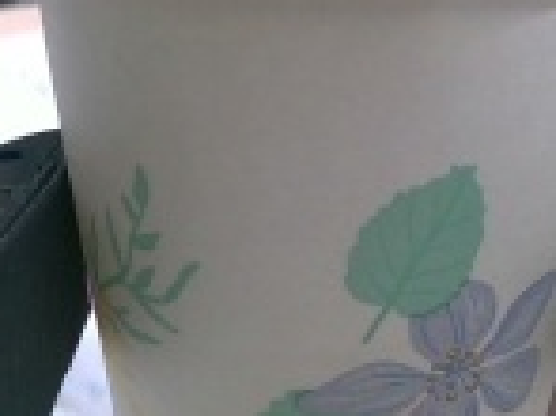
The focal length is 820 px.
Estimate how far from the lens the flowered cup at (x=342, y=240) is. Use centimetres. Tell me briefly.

Estimated at 7.1 cm.

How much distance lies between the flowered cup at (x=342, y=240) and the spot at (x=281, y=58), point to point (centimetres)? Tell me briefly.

Just about 1.7 cm.

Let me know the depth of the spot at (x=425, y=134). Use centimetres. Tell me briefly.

6.7 cm.

